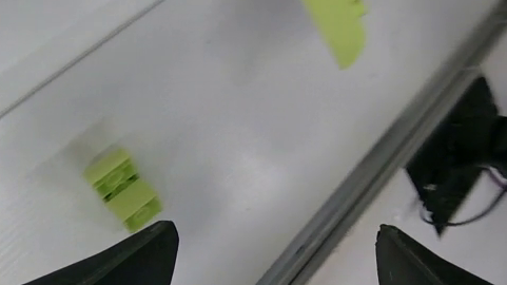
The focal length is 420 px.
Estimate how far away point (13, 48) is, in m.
0.269
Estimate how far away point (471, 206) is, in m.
0.579
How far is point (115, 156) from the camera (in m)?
0.276
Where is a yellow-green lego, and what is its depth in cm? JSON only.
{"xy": [113, 176], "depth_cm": 28.3}
